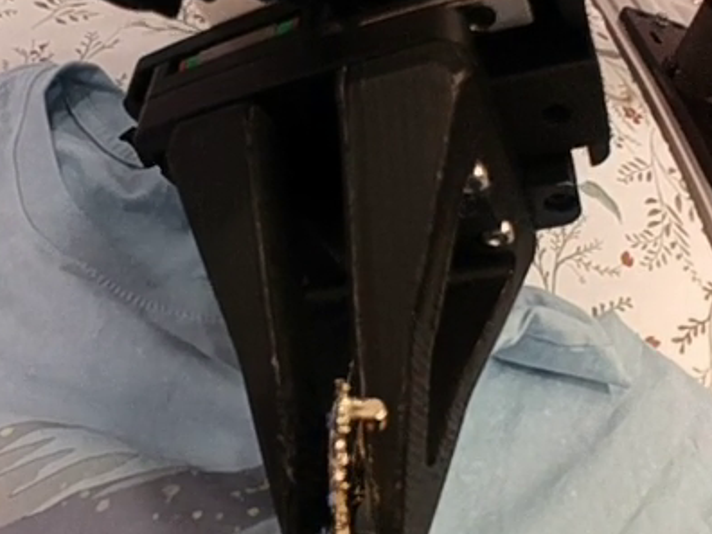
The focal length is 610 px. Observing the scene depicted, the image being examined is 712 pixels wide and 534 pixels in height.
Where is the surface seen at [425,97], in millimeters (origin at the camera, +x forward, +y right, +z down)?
(92, 11, -26)

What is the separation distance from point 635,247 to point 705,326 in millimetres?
50

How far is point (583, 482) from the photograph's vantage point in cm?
19.0

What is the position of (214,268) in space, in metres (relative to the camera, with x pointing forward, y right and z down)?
(0.101, -0.024, 0.000)

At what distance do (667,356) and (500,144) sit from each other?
0.166 m

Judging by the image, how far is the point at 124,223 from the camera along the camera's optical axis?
0.217 meters

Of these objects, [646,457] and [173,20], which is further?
[173,20]

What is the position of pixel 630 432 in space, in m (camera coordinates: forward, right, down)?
(0.204, 0.100, 0.061)

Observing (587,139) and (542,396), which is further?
(542,396)

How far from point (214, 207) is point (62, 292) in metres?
0.125

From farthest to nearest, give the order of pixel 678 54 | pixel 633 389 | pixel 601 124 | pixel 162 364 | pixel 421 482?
pixel 678 54
pixel 633 389
pixel 162 364
pixel 601 124
pixel 421 482

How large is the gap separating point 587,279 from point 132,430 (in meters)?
0.187

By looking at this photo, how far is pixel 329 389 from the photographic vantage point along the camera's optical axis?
0.099 metres

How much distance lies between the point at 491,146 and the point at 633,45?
0.362m

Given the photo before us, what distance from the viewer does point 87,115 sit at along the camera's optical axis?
244mm

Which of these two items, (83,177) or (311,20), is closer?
(311,20)

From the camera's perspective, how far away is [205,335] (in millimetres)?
198

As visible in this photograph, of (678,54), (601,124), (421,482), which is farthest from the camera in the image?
(678,54)

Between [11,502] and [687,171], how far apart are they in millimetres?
352

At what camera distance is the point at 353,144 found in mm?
94

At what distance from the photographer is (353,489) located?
87 millimetres

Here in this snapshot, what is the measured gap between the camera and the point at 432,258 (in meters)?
0.090

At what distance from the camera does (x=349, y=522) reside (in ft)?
0.282
